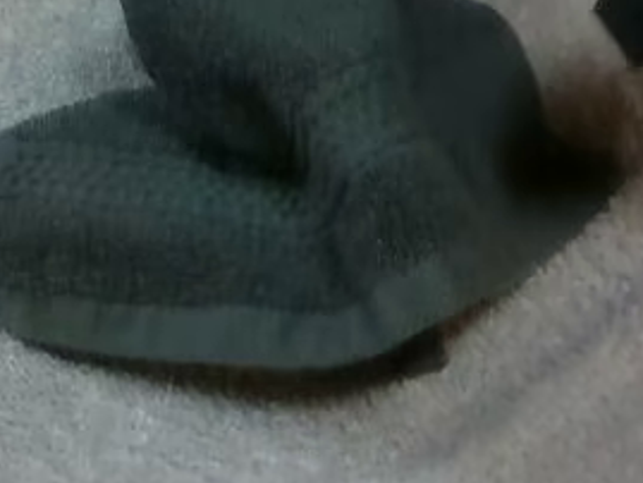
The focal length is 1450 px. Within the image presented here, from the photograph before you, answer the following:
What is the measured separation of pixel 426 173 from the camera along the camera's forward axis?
0.400 m

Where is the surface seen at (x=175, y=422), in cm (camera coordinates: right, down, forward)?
(-4.2, 5.2, 41.3)

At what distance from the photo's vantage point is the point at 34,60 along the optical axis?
18.85 inches

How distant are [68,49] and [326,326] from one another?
14.4cm

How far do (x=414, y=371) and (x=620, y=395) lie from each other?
0.061 m

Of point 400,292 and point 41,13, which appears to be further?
point 41,13

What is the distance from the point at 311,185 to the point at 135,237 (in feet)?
0.173

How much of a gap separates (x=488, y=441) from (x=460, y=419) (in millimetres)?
10

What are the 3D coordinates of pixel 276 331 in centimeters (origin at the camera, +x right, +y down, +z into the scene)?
(-1.3, 2.5, 41.0)

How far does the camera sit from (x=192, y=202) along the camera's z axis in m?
0.415

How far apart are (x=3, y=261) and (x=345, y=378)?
10.6cm

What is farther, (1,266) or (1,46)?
(1,46)

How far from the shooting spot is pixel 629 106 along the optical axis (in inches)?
19.51

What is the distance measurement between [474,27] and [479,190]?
7.3 cm

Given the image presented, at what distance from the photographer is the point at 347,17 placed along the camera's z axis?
1.345 feet

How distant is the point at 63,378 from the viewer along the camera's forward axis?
41.6 cm

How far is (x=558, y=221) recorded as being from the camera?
462mm

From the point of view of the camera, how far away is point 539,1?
517 millimetres

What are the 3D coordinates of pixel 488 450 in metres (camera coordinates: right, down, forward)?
(0.048, 0.060, 0.419)

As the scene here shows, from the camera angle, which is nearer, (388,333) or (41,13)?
(388,333)

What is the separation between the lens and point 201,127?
430mm
